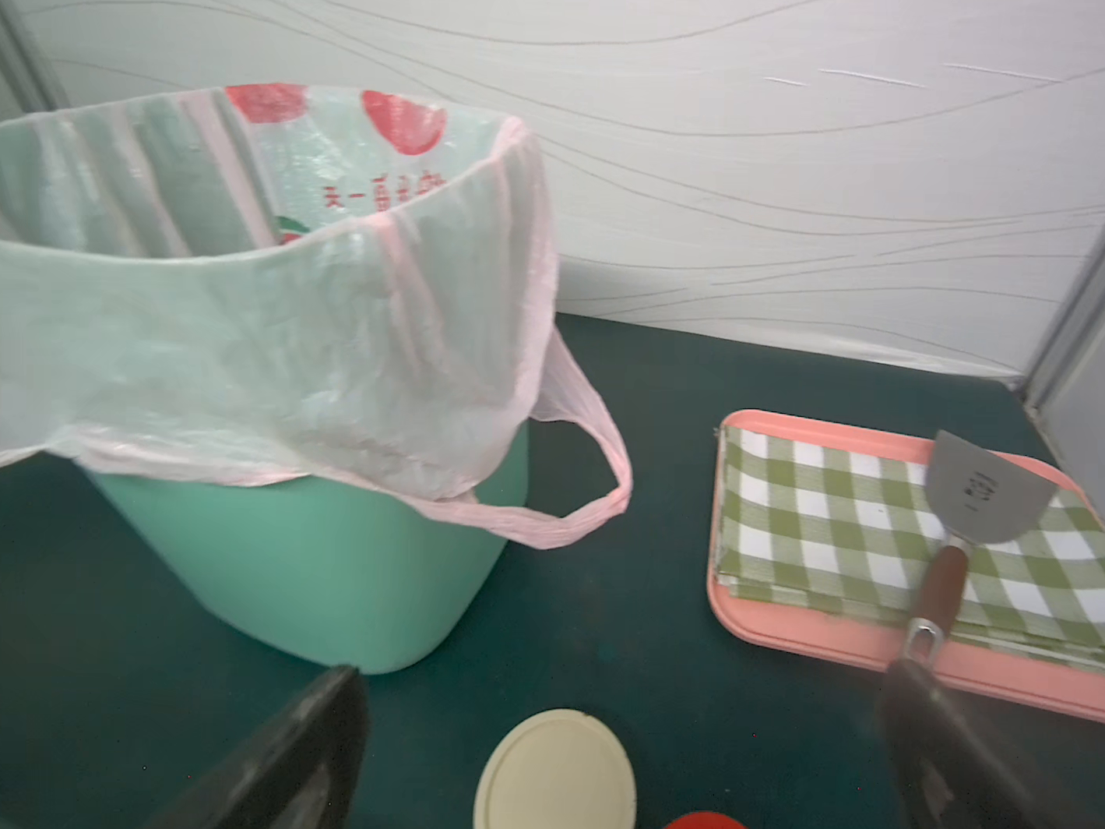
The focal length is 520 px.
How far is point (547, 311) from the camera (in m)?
0.284
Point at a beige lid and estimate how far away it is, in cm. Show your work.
Position in the image: (555, 795)
Edges: (476, 792), (635, 792)
Size in the image = 635 - 476 = 159 px
True size ≈ 7.9 cm
Depth = focal length × true size / size in the image = 520 × 7.9 / 159 = 25.8 cm
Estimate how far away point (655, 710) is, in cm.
31.5
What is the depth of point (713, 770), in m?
0.293
